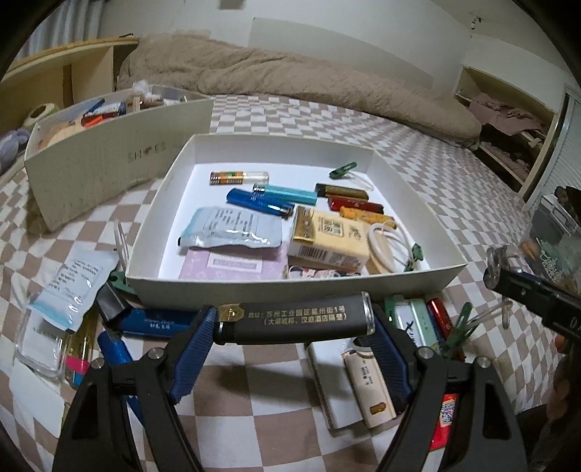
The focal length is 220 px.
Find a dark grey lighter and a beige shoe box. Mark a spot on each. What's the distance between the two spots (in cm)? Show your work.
Dark grey lighter: pixel (301, 320), depth ≈ 10.0 cm
Beige shoe box: pixel (109, 171), depth ≈ 21.3 cm
Difference in the image plane ≈ 28.2 cm
Depth difference = 21.3 - 10.0 = 11.3 cm
Straight-line distance = √(difference in the image plane² + depth difference²) = √(28.2² + 11.3²) = 30.4 cm
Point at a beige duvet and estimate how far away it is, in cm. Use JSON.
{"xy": [291, 80], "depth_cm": 72.0}
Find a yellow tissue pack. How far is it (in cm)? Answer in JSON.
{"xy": [327, 236], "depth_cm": 19.9}
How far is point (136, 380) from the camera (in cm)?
5.3
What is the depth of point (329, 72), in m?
0.739
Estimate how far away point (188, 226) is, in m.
0.205
